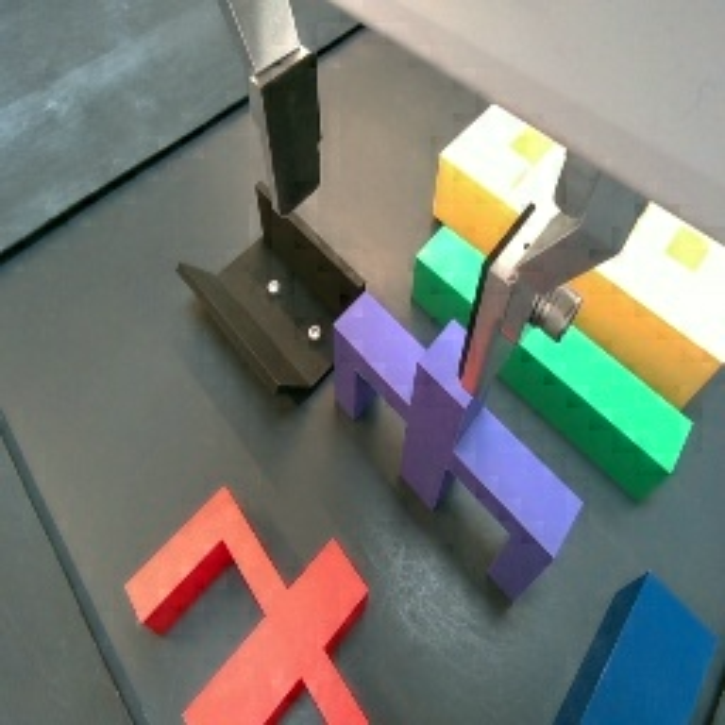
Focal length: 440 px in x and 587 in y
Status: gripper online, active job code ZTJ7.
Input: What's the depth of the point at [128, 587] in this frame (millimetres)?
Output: 241
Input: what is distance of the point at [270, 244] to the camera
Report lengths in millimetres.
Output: 388
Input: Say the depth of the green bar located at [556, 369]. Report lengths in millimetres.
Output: 297
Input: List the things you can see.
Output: Gripper fingers, black bracket, and purple, red, green, blue and yellow blocks
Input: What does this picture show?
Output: A robot gripper is positioned over a dark work surface with several brightly coloured blocks and a black bracket on it.
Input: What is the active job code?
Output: The active job code is ZTJ7.
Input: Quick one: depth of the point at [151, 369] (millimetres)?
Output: 338
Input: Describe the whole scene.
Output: A dark grey surface holds colourful blocks, including red and purple branched pieces, a green bar, a blue block and a yellow piece. Two metal gripper fingers reach down from above, one near a black bracket with two shiny screws and the other by the purple piece.
